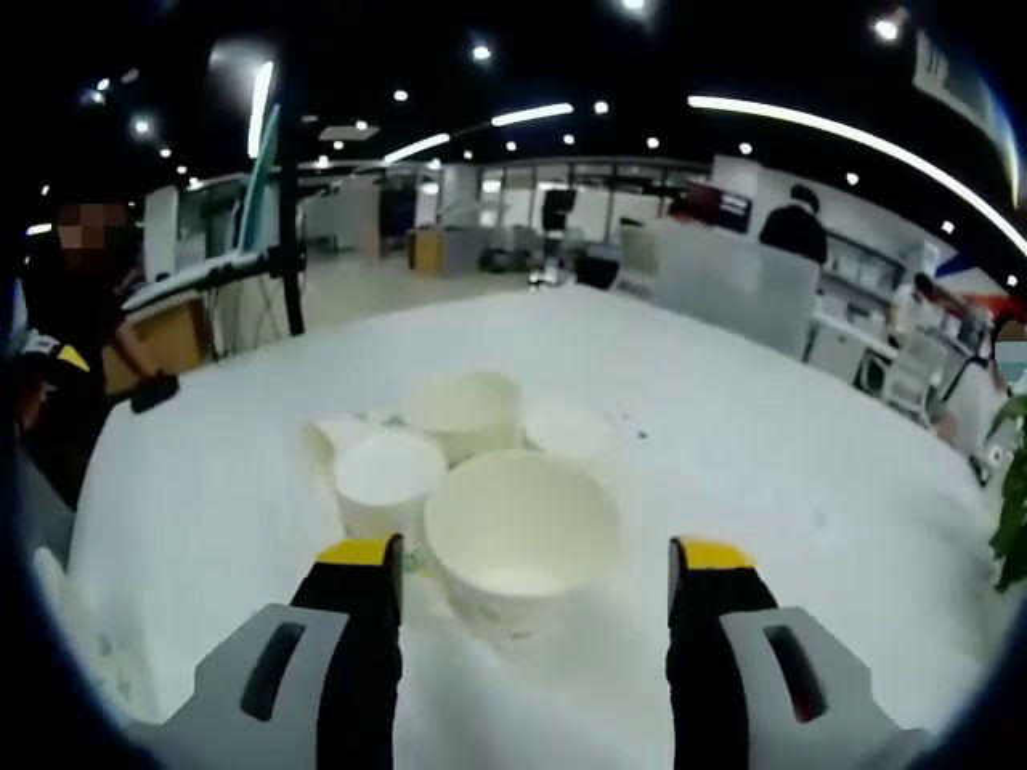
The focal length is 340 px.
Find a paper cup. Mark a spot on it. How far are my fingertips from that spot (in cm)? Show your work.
Where the fingertips would meet: pixel (557, 528), depth ≈ 12.8 cm
Paper cup: pixel (469, 413), depth ≈ 17.6 cm
Forward = object depth − fingertip depth = 17.6 − 12.8 = 4.8 cm
Right of the fingertips ≈ -4.3 cm
Down from the fingertips ≈ -4.3 cm
Straight-line distance = √(forward² + right² + down²) = √(4.8² + (-4.3)² + (-4.3)²) = 7.7 cm
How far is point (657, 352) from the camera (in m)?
0.540
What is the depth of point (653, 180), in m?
4.477
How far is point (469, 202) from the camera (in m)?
5.103
